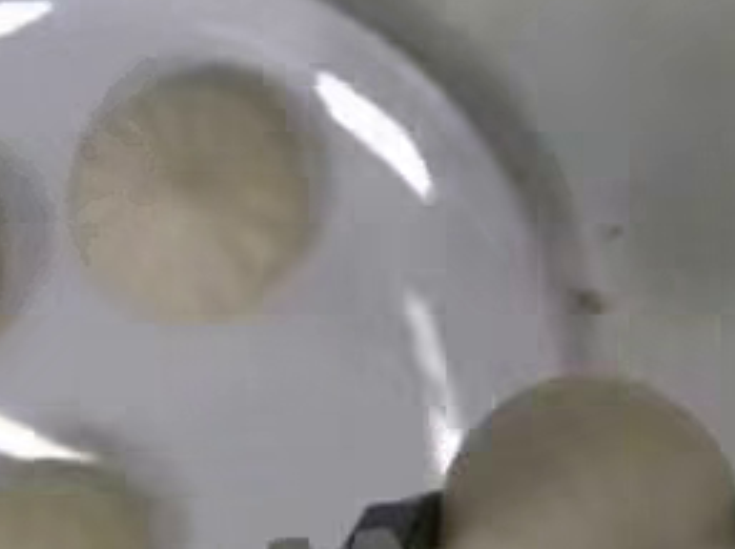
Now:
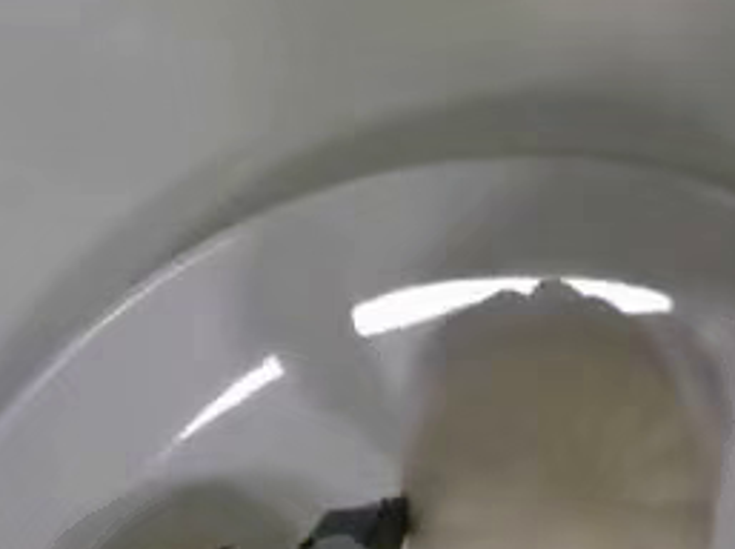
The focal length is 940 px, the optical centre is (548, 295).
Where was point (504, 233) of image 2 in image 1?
[157, 67]
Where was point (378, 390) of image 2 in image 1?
[41, 138]
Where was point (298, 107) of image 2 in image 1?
out of view
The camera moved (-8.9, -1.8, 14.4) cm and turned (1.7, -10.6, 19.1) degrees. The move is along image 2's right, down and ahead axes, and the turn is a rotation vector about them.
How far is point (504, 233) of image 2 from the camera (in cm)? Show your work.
Same point in image 1: (157, 67)
Lens distortion: small
Without the rotation = (157, 67) rotated by (-1.7, 10.6, -19.1) degrees = (303, 212)
Parallax in x = 303 - 504 = -201 px
Pixels from centre = 303 - 548 = -245 px
Depth = (focal length * move right - pixels from centre * move ahead) / parallax = (940 * (-8.9) - (-245) * 14.4) / (-201) = (-8366 - (-3528)) / (-201) = -4838 / (-201) = 24.1 cm
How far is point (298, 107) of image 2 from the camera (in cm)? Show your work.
Same point in image 1: out of view, so can't triangulate
Depth by eye ~ 24.9 cm
